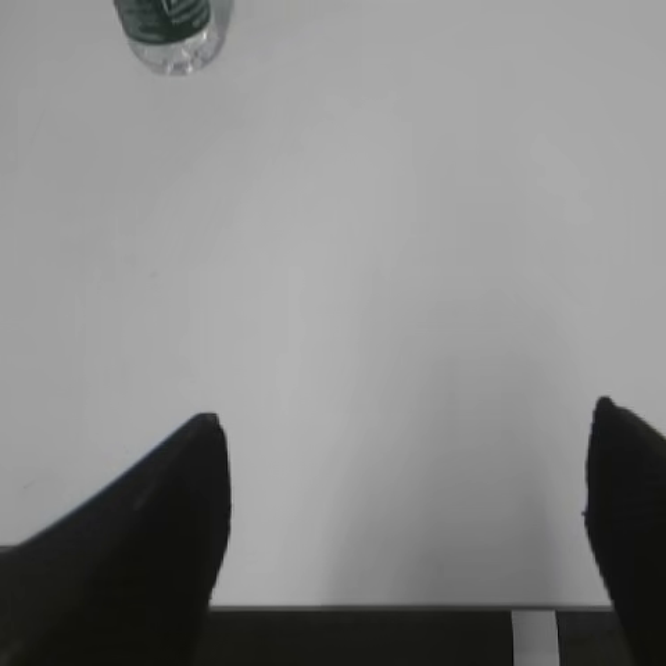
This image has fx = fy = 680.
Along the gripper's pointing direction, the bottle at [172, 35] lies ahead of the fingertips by 15 inches.
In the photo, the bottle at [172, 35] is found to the left of the gripper.
